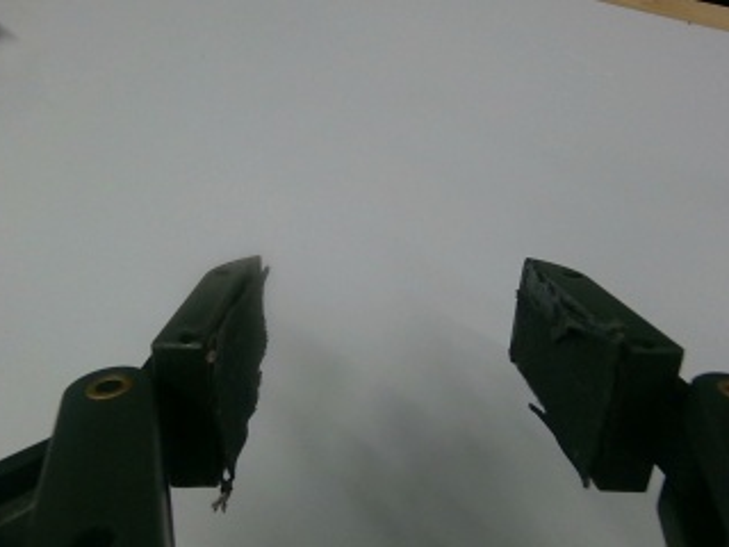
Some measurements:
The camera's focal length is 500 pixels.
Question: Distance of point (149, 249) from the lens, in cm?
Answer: 18.7 cm

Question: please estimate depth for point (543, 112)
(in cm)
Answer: 25.3 cm

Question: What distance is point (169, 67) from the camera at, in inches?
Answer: 10.8 in

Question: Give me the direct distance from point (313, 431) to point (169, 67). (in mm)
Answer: 229 mm

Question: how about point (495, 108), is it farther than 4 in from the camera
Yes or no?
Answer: yes

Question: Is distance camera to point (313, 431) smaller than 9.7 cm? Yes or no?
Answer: no

